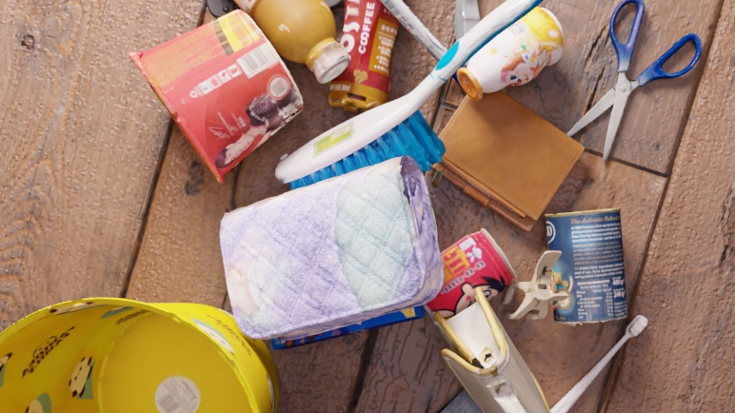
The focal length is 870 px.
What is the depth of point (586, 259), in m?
0.834
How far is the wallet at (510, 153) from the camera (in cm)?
88.0
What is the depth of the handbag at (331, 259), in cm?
79.5
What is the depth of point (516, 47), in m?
0.822
